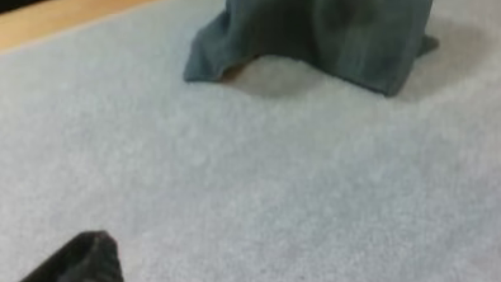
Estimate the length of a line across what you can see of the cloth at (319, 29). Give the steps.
Physical size ≈ 19.3 cm
Edges: (212, 21), (427, 37)
Size in the image = √((427 − 212)² + (37 − 21)²) = 216 px
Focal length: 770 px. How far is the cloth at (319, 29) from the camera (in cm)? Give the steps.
Distance from the camera = focal length × physical size ÷ size in the image = 770 × 19.3 ÷ 216 = 68.8 cm
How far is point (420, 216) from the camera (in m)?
0.569
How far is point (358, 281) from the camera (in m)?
0.520
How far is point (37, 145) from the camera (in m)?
0.588
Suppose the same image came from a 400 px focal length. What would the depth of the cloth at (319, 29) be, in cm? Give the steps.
Distance from the camera = focal length × physical size ÷ size in the image = 400 × 19.3 ÷ 216 = 35.7 cm
